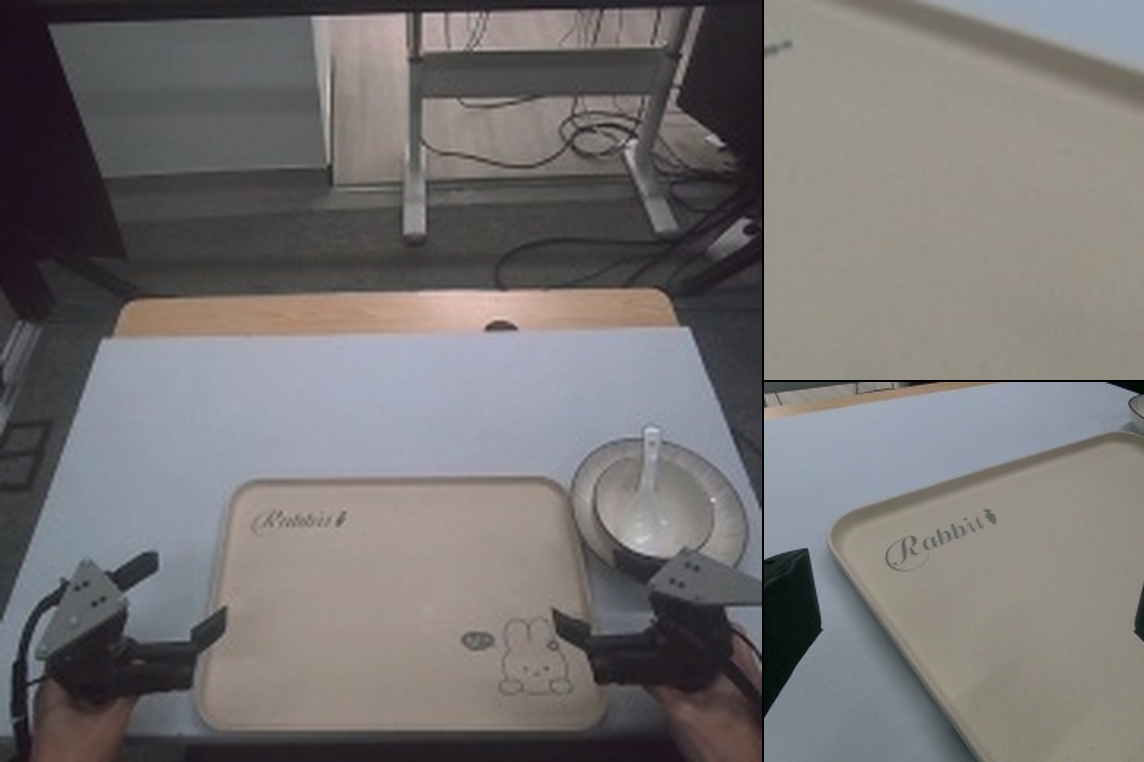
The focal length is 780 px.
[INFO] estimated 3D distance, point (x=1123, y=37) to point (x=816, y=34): 12.7 centimeters
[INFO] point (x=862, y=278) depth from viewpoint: 22.2 centimeters
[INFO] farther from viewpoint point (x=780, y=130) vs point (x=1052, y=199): Point (x=780, y=130)
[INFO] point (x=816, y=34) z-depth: 33.8 centimeters
